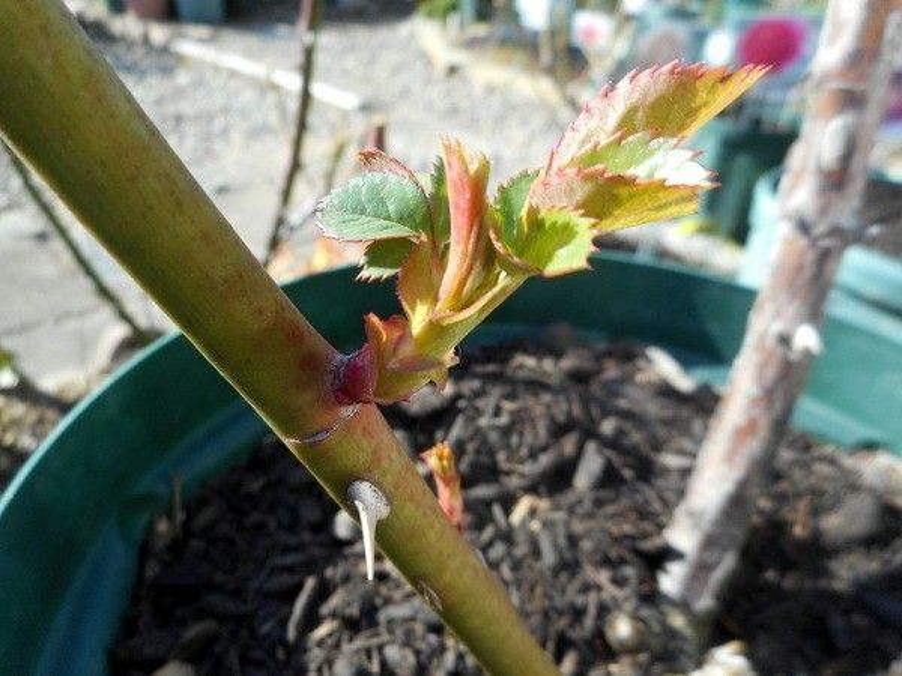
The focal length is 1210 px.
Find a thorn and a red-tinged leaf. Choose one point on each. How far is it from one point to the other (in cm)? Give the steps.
Thorn: pixel (369, 516), depth ≈ 11.5 cm
Red-tinged leaf: pixel (654, 105), depth ≈ 11.3 cm
Gap in the image plane ≈ 4.7 cm
Depth gap = 11.5 - 11.3 = 0.2 cm
Distance = sqrt(gap in the image plane^2 + depth gap^2) = sqrt(4.7^2 + 0.2^2) = 4.7 cm
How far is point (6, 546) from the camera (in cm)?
15.5
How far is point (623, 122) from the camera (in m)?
0.114
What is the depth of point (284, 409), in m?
0.113
